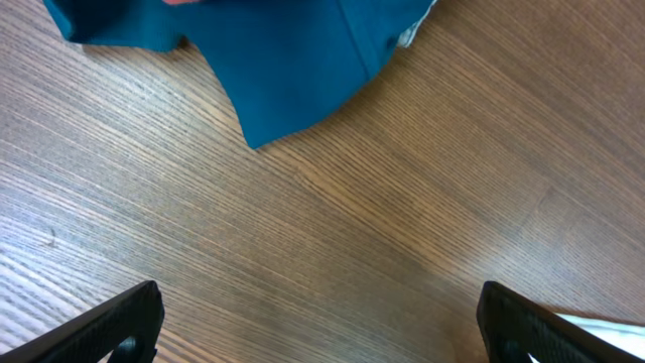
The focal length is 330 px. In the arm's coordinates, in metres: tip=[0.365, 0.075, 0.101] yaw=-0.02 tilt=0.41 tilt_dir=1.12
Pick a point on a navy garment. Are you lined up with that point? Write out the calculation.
Navy garment: pixel (294, 51)
Going straight down, the gripper lands at: (288, 220)
Offset right in the image ≈ -0.002 m
Offset up in the image ≈ 0.086 m
Image right, in the arm's axes = (cos(yaw), sin(yaw)) = (cos(-0.02), sin(-0.02)) = (1.000, -0.020)
Image up, in the arm's axes = (-sin(yaw), cos(yaw)) = (0.020, 1.000)
Move = offset right × image right + offset up × image up = -0.002 × (1.000, -0.020) + 0.086 × (0.020, 1.000) = (0.000, 0.086) m
New position = tip + move = (0.365, 0.075) + (0.000, 0.086) = (0.365, 0.161) m
Length of the move = √(0.000² + 0.086²) = 0.086 m
Lined up (within 0.02 m)? 0.086 ≥ 0.02, so no
